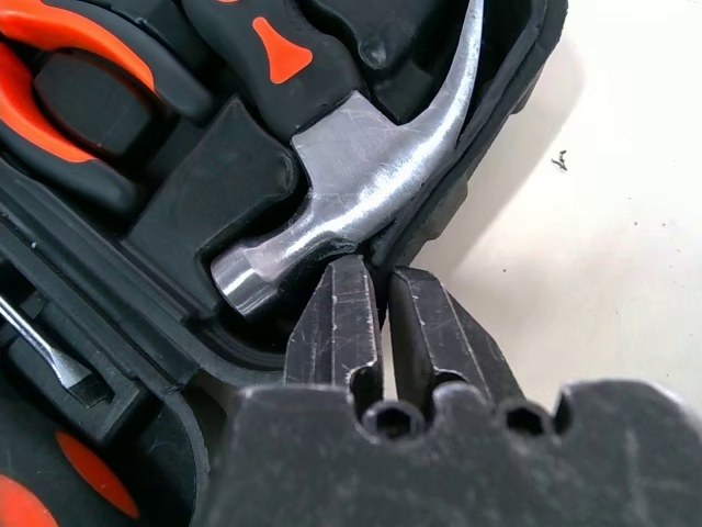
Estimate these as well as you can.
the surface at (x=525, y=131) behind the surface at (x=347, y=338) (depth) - 3 inches.
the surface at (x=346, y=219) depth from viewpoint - 4 inches.
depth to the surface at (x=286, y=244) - 4 inches.
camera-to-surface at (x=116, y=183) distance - 4 inches.
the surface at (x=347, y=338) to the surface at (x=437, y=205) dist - 2 inches.
